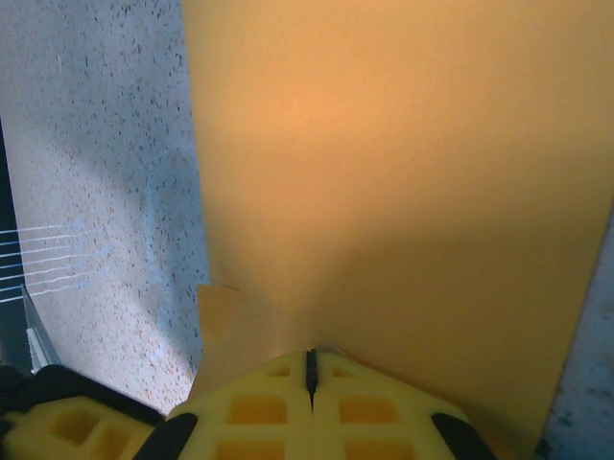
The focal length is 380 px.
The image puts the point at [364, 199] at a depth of 78 mm.
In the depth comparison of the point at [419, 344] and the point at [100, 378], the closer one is the point at [419, 344].
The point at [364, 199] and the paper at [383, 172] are 7 mm apart.
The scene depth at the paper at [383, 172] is 74 mm.
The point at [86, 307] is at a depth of 279 mm.
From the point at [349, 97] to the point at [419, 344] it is 52 mm.
